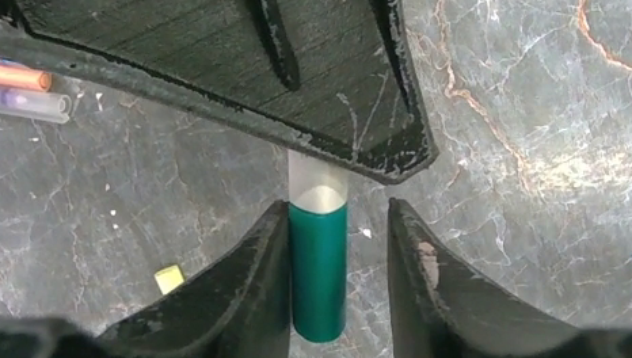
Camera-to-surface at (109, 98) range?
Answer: about 300 mm
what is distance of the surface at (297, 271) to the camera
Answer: about 131 mm
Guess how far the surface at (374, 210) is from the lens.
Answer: about 290 mm
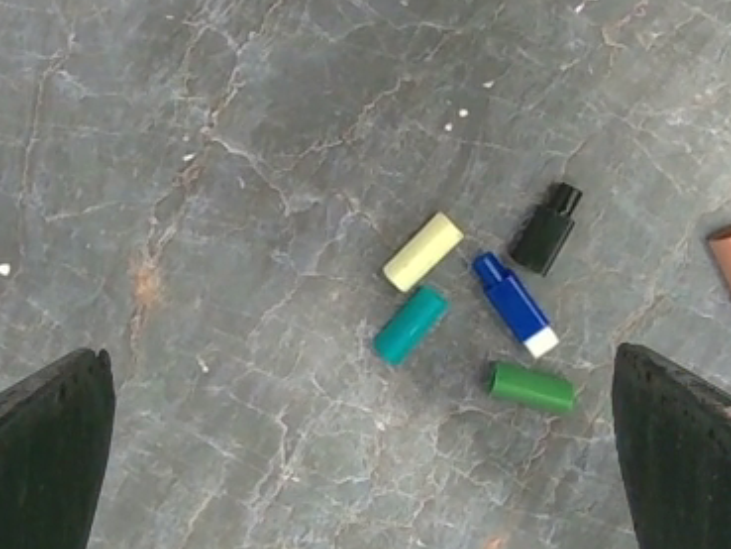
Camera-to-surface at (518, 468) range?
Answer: about 330 mm
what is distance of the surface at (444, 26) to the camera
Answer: about 306 mm
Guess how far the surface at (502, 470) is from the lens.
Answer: about 330 mm
